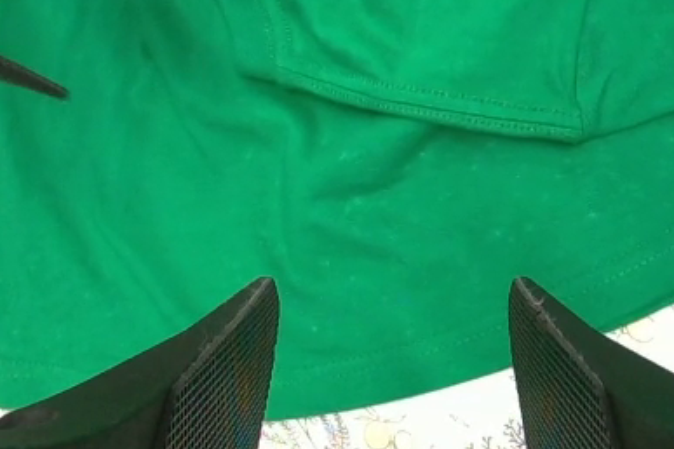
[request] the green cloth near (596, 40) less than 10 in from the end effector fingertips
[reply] yep
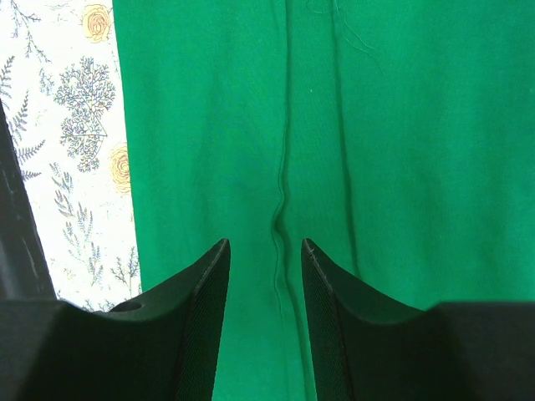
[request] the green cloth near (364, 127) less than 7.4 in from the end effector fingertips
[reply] yep
